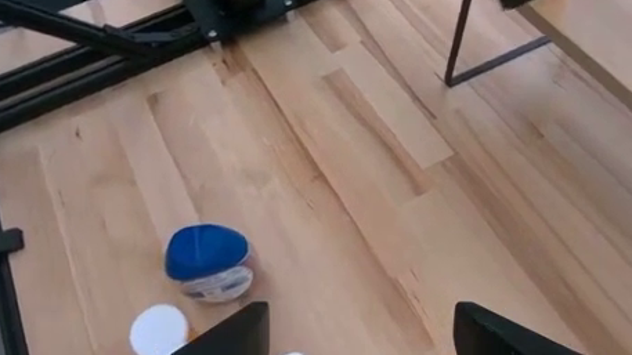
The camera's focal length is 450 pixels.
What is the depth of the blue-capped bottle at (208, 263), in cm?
35.2
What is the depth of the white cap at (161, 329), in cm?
33.8
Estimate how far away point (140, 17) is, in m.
0.623
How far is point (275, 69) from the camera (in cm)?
56.3
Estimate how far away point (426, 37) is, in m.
0.571
